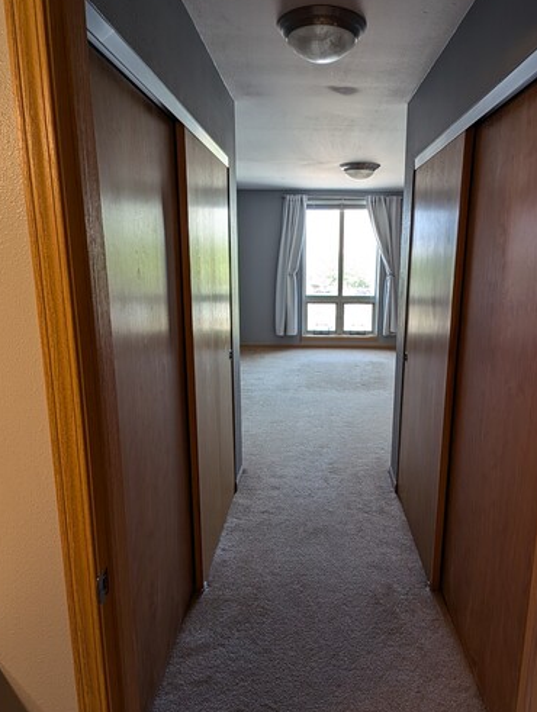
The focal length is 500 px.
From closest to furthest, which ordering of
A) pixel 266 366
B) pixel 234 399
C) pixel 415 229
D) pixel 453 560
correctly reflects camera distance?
pixel 453 560 < pixel 415 229 < pixel 234 399 < pixel 266 366

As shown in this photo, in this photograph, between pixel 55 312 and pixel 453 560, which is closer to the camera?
pixel 55 312

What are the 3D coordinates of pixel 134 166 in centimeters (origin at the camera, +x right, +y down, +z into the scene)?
(-38, -56, 149)

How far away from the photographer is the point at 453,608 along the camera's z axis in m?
2.03

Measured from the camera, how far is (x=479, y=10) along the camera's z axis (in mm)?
1663

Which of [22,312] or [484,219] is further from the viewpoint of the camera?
[484,219]

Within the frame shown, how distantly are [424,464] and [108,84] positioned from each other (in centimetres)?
204

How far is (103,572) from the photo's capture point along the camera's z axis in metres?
1.00

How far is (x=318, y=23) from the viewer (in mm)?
1795

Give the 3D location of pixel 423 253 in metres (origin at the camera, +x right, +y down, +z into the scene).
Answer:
(0.82, -0.54, 2.51)

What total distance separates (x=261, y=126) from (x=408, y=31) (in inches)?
72.9

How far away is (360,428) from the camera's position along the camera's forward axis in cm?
431

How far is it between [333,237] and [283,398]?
3.15m

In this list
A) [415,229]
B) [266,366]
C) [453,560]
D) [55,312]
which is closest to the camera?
[55,312]

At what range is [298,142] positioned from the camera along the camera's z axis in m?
4.17

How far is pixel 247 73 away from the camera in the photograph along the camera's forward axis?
2573 millimetres

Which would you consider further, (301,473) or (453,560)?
(301,473)

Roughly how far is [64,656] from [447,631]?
162 cm

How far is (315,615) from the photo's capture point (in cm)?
216

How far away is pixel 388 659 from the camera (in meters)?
1.91

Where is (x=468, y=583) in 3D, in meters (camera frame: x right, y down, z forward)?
(0.77, 0.86, 1.83)

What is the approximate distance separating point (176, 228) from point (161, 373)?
58cm

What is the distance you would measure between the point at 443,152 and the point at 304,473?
7.42ft
